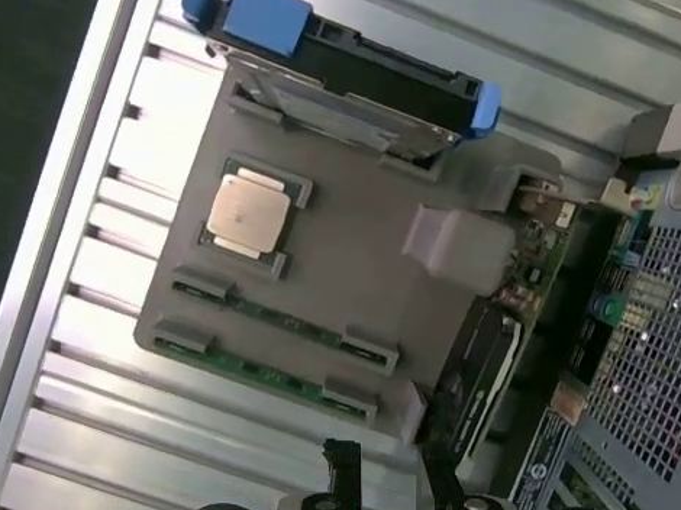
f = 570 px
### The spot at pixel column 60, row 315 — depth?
37.3 centimeters

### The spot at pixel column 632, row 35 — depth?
35.8 centimeters

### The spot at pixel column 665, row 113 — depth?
31.0 centimeters

